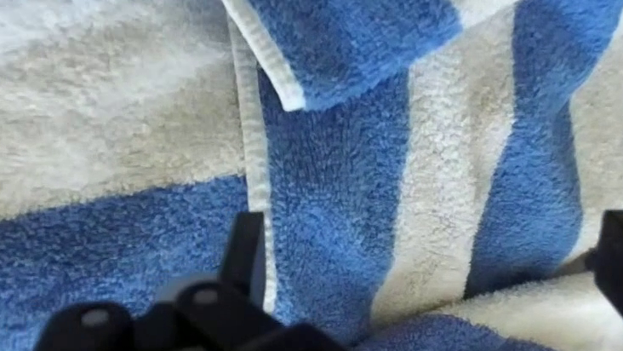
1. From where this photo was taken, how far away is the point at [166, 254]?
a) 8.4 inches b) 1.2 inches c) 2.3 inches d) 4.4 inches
a
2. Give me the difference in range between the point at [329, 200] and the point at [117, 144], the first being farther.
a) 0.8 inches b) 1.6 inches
b
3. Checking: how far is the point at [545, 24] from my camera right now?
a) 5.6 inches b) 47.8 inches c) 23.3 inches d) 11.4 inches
d
